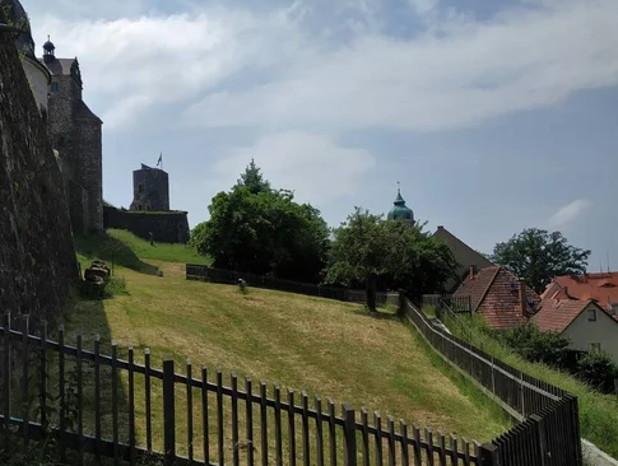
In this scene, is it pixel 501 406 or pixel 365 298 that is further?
pixel 365 298

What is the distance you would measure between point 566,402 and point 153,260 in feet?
131

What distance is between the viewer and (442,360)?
1799 centimetres

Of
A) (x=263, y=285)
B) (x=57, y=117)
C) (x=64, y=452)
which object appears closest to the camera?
(x=64, y=452)

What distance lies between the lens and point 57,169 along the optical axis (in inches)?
664

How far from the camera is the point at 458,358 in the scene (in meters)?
16.5

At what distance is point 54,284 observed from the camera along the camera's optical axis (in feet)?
41.5

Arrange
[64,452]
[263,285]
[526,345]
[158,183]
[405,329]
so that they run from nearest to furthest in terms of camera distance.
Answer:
[64,452] < [405,329] < [526,345] < [263,285] < [158,183]

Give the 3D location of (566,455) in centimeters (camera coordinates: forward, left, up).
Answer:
(867, -352, -304)

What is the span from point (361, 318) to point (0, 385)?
2002 centimetres

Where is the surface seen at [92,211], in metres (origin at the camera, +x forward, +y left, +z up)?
(47.48, 16.44, 1.59)

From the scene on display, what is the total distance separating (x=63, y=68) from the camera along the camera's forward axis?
52.7m

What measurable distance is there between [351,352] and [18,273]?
10926 millimetres

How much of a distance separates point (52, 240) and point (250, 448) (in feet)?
32.5

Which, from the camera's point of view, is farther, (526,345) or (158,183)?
(158,183)

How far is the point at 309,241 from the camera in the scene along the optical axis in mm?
42356

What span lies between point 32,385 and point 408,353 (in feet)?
45.4

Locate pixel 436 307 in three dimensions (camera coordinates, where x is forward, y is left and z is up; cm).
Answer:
(3032, -609, -357)

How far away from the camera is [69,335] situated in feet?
37.9

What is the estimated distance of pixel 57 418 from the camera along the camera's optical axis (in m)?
5.61

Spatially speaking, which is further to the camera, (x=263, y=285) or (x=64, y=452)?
(x=263, y=285)

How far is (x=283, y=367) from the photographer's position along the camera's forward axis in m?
14.4

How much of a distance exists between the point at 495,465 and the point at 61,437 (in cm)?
424
